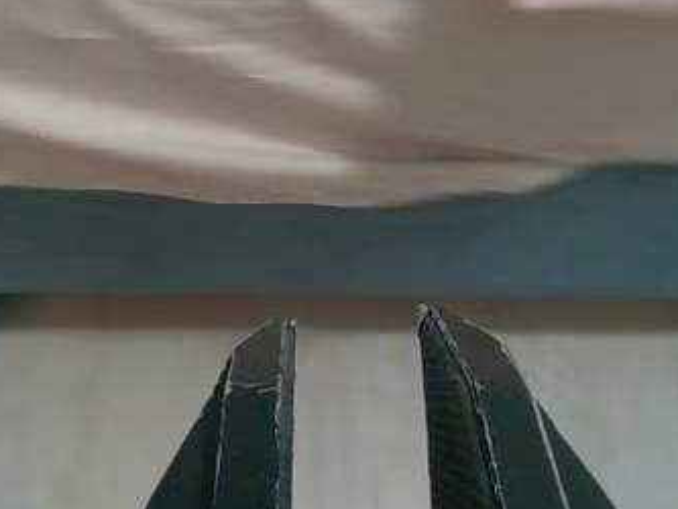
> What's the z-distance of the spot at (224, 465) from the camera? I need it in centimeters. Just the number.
8.0
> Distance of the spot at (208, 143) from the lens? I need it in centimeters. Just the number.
57.0
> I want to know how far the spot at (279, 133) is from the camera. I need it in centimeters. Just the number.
57.2
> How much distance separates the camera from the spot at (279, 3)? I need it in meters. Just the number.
0.496
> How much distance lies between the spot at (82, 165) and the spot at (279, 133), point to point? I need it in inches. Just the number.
5.6
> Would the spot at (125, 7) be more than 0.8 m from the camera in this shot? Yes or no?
No.
